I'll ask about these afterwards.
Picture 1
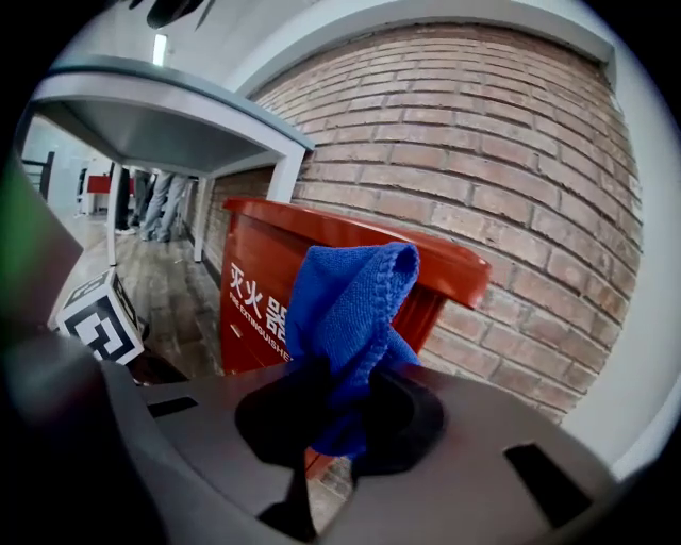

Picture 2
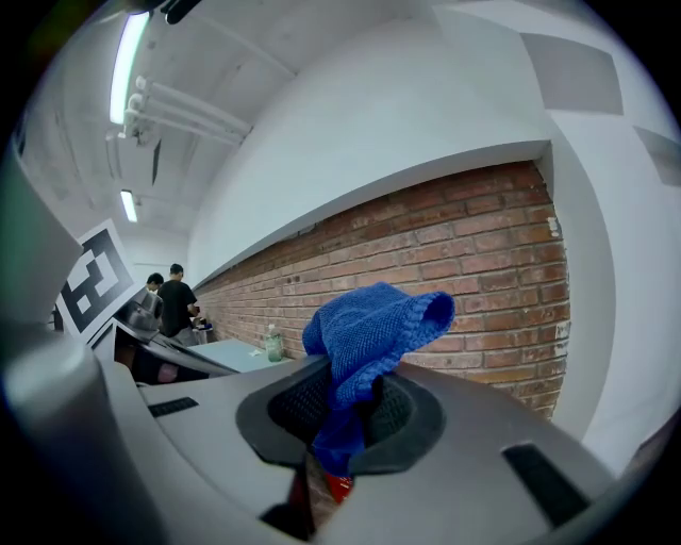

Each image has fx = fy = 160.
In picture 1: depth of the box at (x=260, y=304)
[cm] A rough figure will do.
Somewhere near 18 cm.
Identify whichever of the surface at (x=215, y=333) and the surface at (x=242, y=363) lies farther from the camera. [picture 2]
The more distant is the surface at (x=215, y=333).
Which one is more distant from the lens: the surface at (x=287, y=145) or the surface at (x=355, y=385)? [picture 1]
The surface at (x=287, y=145), by depth.
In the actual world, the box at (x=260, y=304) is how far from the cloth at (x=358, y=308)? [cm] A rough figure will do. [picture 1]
approx 15 cm
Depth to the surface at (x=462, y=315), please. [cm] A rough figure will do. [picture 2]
Estimated at 42 cm.
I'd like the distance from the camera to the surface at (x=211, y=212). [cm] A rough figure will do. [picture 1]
The surface at (x=211, y=212) sits about 96 cm away.
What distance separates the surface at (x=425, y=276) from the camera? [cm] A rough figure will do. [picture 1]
It's about 9 cm away.
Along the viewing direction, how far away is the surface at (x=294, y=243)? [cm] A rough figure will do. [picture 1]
Maybe 14 cm.
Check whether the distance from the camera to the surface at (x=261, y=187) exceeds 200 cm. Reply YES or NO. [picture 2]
NO.
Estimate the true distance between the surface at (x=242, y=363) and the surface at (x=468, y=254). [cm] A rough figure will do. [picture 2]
roughly 117 cm
